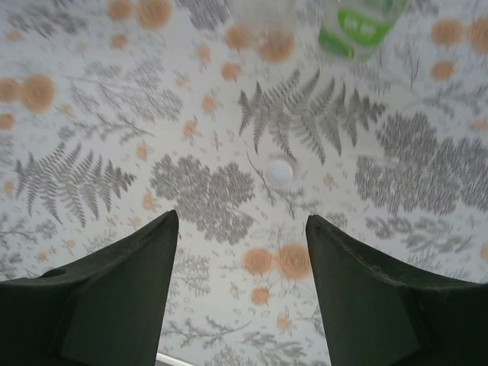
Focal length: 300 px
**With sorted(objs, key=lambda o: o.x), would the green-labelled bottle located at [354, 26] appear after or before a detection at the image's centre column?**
after

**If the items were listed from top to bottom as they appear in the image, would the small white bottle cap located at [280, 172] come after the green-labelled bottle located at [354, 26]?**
yes

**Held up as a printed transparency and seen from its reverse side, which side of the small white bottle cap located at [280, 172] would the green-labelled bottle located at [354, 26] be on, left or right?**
left

